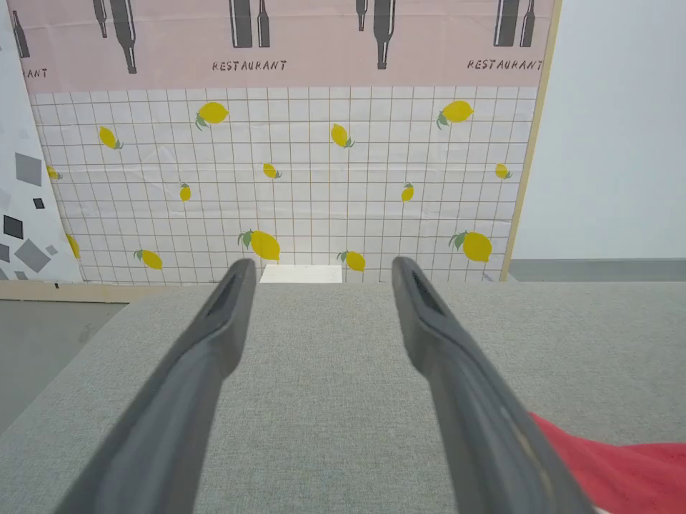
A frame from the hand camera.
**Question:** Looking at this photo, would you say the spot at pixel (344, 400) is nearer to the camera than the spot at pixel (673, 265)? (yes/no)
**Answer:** Yes

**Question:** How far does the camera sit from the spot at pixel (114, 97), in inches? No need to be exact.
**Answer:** 31 inches

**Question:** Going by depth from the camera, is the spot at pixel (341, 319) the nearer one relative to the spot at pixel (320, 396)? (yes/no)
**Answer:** No

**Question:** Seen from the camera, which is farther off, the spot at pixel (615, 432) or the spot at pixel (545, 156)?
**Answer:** The spot at pixel (545, 156)

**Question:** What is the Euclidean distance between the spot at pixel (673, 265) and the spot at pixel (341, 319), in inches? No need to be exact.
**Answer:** 57 inches

